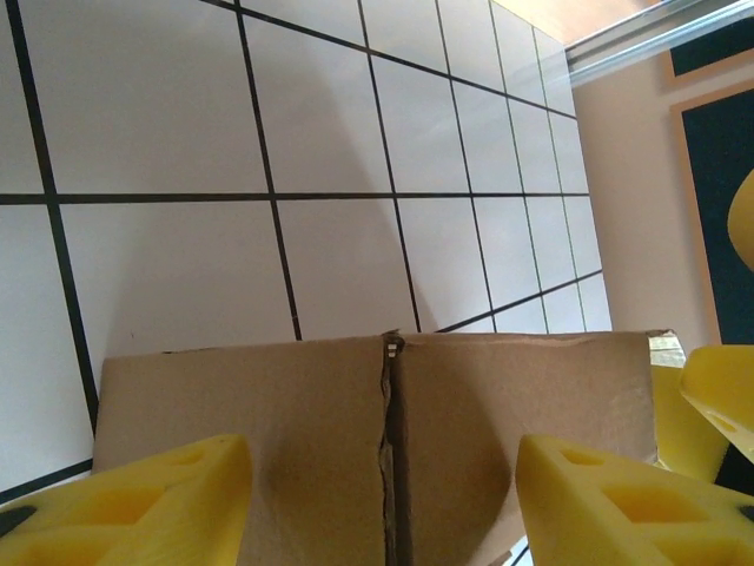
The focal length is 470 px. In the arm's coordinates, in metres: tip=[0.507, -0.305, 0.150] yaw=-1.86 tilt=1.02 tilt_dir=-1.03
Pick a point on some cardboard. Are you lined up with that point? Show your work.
Cardboard: at (383, 436)
Where the gripper would land if lowered straight down: (381, 455)
Gap right in the picture: about -0.013 m
Gap up in the picture: about 0.005 m
Picture right, in the arm's axes = (cos(yaw), sin(yaw)) = (cos(-1.86), sin(-1.86)) = (-0.285, -0.958)
Picture up, in the arm's axes = (-sin(yaw), cos(yaw)) = (0.958, -0.285)
Move = gap right * picture right + gap up * picture up = -0.013 * (-0.285, -0.958) + 0.005 * (0.958, -0.285) = (0.008, 0.011) m
Goal = tip + move = (0.507, -0.305) + (0.008, 0.011) = (0.515, -0.294) m
Length of the move = sqrt(0.008^2 + 0.011^2) = 0.014 m
Lined up (within 0.02 m)? 0.014 < 0.02, so yes
